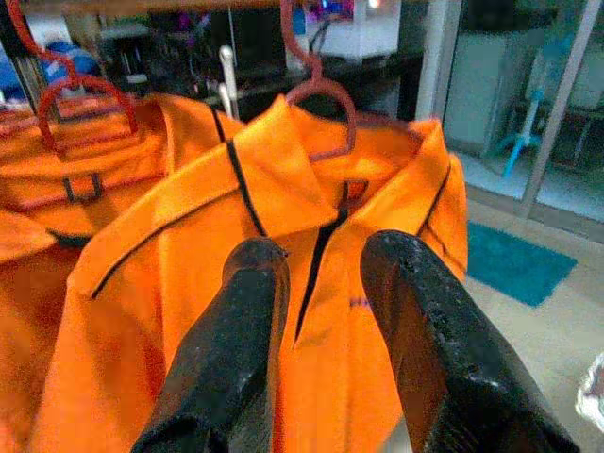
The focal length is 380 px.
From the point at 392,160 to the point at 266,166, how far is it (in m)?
0.123

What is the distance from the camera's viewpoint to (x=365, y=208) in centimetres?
29.7

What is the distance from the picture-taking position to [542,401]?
5.6cm

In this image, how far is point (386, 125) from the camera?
0.295 m

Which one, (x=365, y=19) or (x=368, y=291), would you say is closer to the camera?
(x=368, y=291)

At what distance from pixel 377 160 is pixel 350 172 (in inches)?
1.09

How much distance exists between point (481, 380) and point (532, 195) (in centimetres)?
141.4

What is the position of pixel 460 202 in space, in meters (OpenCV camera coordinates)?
(0.141, -0.017, 0.342)

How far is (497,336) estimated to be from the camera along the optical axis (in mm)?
63

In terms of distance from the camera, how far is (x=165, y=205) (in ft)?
0.740

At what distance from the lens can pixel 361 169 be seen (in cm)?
30.0

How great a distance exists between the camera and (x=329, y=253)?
0.977 ft

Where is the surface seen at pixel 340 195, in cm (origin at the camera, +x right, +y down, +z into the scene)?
(3.0, -2.0, 30.1)

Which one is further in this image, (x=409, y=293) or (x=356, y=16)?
(x=356, y=16)

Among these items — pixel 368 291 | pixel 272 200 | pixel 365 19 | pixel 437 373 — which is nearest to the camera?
pixel 437 373

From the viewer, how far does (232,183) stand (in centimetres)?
23.3

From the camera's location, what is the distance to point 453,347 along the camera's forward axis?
0.060 metres

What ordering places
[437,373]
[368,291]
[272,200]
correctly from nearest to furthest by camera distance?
[437,373]
[368,291]
[272,200]

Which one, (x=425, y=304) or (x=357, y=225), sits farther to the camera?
(x=357, y=225)

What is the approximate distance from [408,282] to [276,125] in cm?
17.7

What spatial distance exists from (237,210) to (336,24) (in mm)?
978

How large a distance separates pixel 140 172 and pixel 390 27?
956 mm

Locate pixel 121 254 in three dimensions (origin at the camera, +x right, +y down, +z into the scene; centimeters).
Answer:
(-10.9, 2.0, 23.0)
